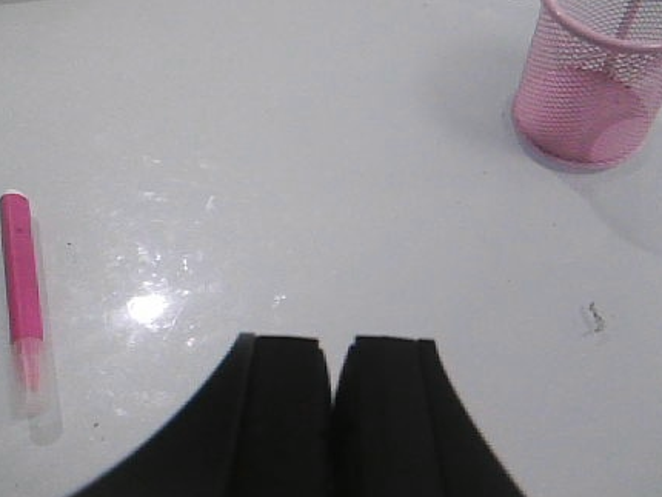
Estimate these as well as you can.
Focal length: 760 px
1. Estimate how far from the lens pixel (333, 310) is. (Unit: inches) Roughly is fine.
15in
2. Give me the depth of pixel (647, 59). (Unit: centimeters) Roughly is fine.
37cm
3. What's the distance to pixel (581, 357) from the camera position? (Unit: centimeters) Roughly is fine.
38cm
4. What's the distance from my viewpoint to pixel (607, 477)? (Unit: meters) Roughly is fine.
0.35m
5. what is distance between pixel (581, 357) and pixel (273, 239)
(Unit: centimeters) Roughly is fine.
17cm
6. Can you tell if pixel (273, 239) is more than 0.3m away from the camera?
yes
